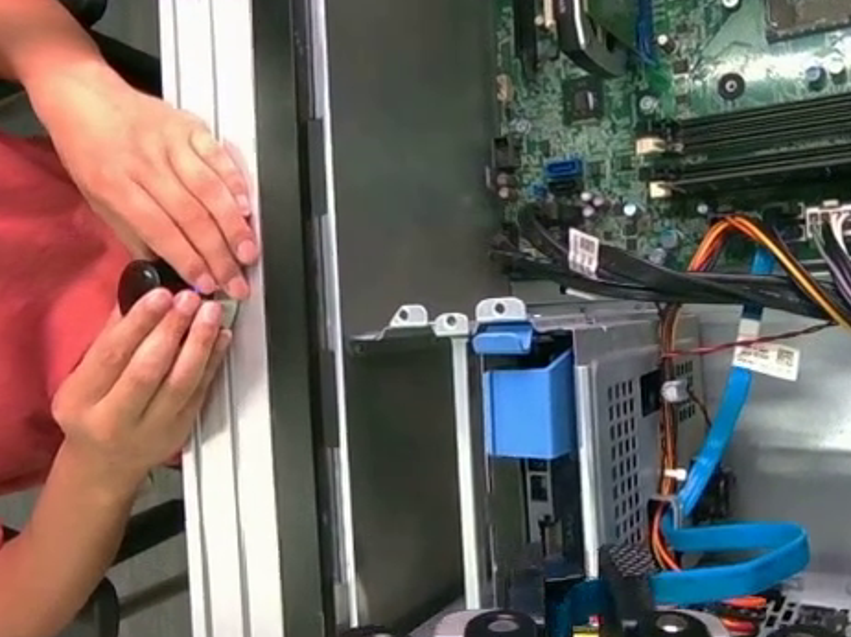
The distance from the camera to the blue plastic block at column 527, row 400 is 218mm.
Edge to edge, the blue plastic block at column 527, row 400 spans 27mm.
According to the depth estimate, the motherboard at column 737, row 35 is 327mm from the camera.
